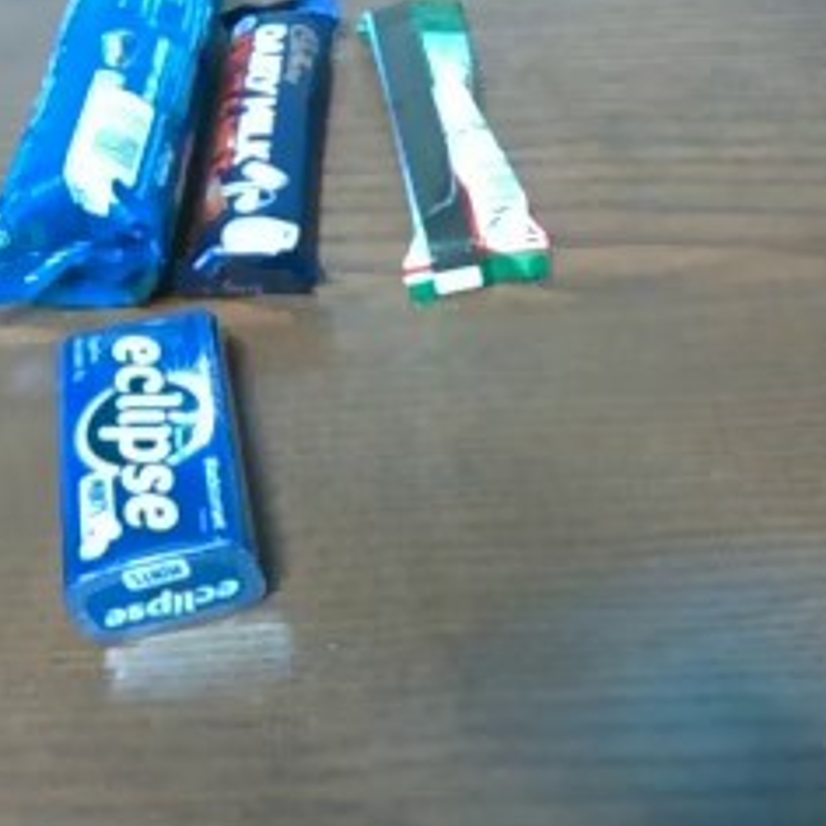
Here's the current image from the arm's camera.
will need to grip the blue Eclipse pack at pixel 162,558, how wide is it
Approximately 1.5 inches.
